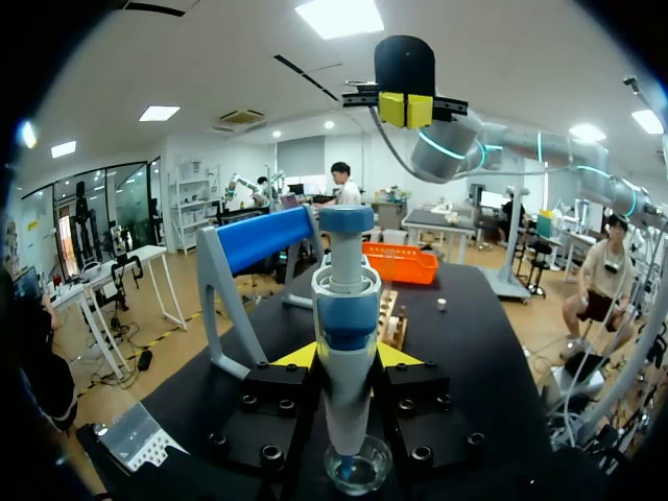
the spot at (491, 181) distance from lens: 14.3ft
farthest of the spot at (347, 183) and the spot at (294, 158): the spot at (294, 158)
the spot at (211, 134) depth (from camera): 12.5ft
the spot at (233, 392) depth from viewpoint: 1.0ft
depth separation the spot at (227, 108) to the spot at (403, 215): 5.5ft
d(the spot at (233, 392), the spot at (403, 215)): 14.6ft
